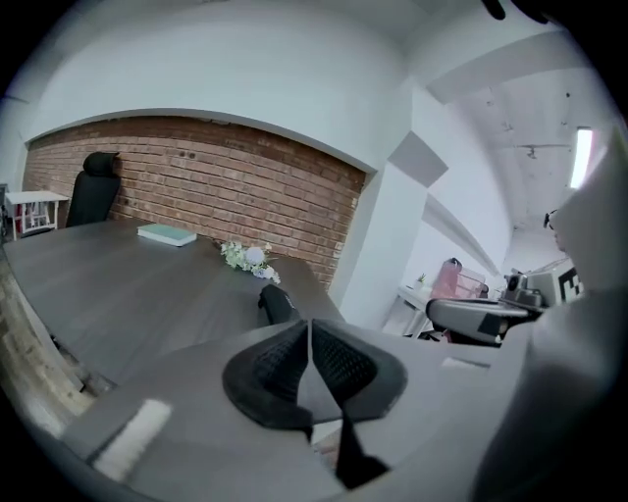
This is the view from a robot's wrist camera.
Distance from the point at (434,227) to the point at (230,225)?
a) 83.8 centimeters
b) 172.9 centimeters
b
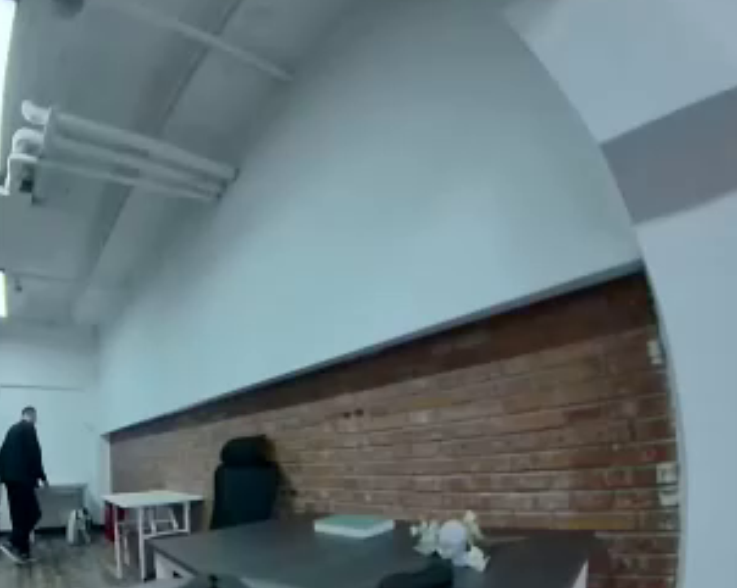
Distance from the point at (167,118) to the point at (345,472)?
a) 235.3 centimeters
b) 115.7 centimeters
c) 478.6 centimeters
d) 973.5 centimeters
a
